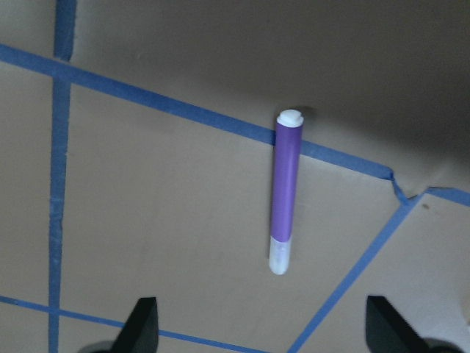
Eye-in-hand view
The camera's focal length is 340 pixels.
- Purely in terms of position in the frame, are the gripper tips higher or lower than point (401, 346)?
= higher
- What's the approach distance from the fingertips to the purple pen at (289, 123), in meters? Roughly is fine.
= 0.04
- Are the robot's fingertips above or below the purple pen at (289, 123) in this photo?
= below
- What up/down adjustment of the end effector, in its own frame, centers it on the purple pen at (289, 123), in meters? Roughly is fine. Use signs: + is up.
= 0.08
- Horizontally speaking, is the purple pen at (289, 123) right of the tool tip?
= yes
